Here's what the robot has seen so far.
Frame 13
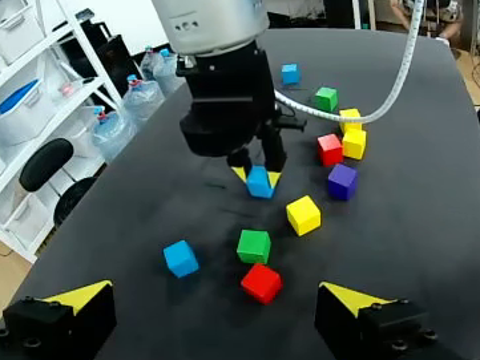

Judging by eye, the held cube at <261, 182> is 14.4 inches from the camera.
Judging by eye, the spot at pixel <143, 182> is 18.5 inches from the camera.
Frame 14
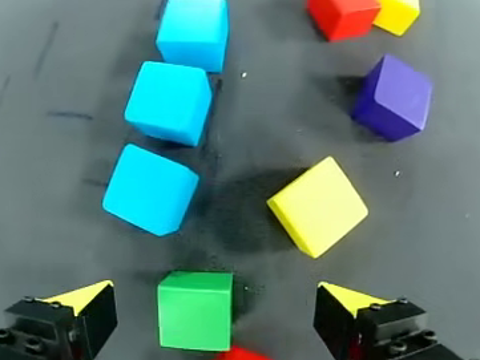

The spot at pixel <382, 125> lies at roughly 5.1 inches from the camera.
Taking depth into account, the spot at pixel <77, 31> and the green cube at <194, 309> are 7.4 inches apart.
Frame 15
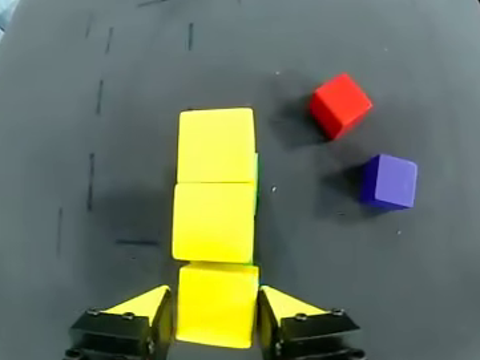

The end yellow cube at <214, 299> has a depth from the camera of 3.7 inches.
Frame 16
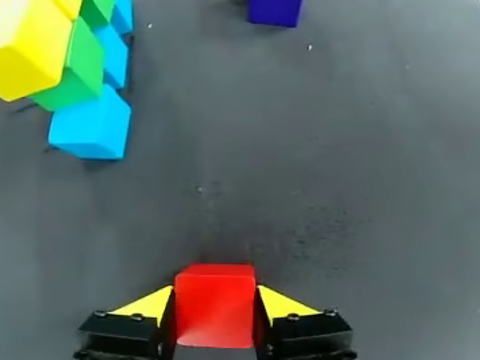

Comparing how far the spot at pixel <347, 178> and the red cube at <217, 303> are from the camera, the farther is the spot at pixel <347, 178>.
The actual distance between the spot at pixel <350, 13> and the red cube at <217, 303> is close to 7.3 inches.
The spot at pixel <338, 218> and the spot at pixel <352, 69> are 3.4 inches apart.
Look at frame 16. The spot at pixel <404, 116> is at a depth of 5.6 inches.
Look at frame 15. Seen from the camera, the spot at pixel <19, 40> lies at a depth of 9.9 inches.
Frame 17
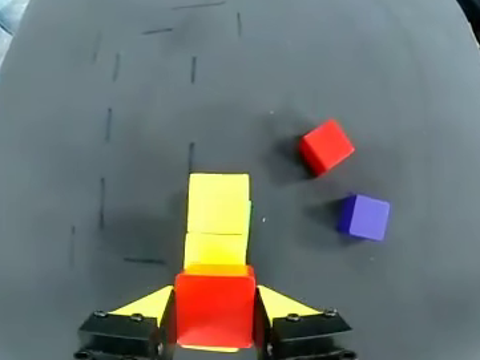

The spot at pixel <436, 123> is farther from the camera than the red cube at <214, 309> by 5.3 inches.
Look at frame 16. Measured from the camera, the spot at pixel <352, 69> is 5.8 inches away.
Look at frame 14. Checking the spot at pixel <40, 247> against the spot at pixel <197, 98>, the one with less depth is the spot at pixel <197, 98>.
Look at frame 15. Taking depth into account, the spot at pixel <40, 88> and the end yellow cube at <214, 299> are 11.0 inches apart.
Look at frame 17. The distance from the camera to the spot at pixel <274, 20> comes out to 10.3 inches.
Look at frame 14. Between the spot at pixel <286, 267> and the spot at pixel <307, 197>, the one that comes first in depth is the spot at pixel <307, 197>.
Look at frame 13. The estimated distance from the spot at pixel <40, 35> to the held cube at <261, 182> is 61.9 inches.
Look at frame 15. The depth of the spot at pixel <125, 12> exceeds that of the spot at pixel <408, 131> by 1.6 inches.
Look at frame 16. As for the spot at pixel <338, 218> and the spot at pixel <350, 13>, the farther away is the spot at pixel <350, 13>.
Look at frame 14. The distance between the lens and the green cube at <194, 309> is 4.1 inches.
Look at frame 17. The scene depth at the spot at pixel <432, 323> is 8.0 inches.
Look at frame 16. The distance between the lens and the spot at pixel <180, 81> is 5.8 inches.
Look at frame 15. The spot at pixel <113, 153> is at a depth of 8.2 inches.
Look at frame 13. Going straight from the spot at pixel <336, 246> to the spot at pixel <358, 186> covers 3.7 inches.
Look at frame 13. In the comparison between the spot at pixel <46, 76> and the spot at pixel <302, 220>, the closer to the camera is the spot at pixel <302, 220>.
